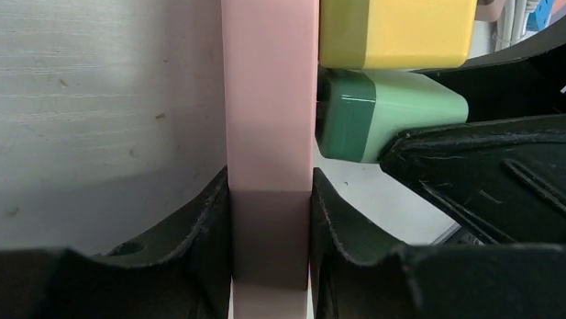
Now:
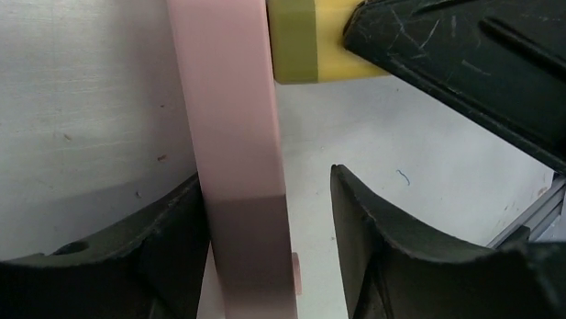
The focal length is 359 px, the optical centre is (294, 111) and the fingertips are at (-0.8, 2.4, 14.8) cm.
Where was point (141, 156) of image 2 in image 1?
[139, 112]
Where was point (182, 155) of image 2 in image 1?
[180, 116]
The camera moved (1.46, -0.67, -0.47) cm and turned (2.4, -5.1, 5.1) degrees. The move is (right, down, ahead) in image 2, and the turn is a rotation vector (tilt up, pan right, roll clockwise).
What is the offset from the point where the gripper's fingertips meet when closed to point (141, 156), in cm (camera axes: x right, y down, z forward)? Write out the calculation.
Match in image 1: (139, 112)
Lens distortion: small
Without the rotation = (139, 112) rotated by (-2.4, 5.1, -5.1) degrees = (177, 139)
Disparity in x = 177 − 141 = 36 px
Pixels from centre = 177 − 294 = -117 px
Depth = (focal length × move right − pixels from centre × move ahead) ÷ disparity = (359 × 1.46 − (-117) × (-0.47)) ÷ 36 = (524.14 − 54.99) ÷ 36 = 469.15 ÷ 36 = 13.0 cm
Right of the camera = (x − centre x) × depth ÷ focal length = (141 − 294) × 13.0 ÷ 359 = -5.5 cm
Down from the camera = (y − centre y) × depth ÷ focal length = (156 − 111) × 13.0 ÷ 359 = 1.6 cm
Offset = (right, down, depth) − fingertips = (-5.5, 1.6, 13.0) − (-0.8, 2.4, 14.8) = (-4.7, -0.8, -1.8) cm
Would closing now pinch that exact spot? no
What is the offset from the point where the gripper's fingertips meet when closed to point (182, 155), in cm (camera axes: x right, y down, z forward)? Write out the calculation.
Match in image 1: (180, 116)
Lens distortion: small
Without the rotation = (180, 116) rotated by (-2.4, 5.1, -5.1) degrees = (216, 139)
Disparity in x = 216 − 182 = 34 px
Pixels from centre = 216 − 294 = -78 px
Depth = (focal length × move right − pixels from centre × move ahead) ÷ disparity = (359 × 1.46 − (-78) × (-0.47)) ÷ 34 = (524.14 − 36.66) ÷ 34 = 487.48 ÷ 34 = 14.3 cm
Right of the camera = (x − centre x) × depth ÷ focal length = (182 − 294) × 14.3 ÷ 359 = -4.5 cm
Down from the camera = (y − centre y) × depth ÷ focal length = (155 − 111) × 14.3 ÷ 359 = 1.8 cm
Offset = (right, down, depth) − fingertips = (-4.5, 1.8, 14.3) − (-0.8, 2.4, 14.8) = (-3.7, -0.6, -0.5) cm
Would closing now pinch that exact spot? maybe
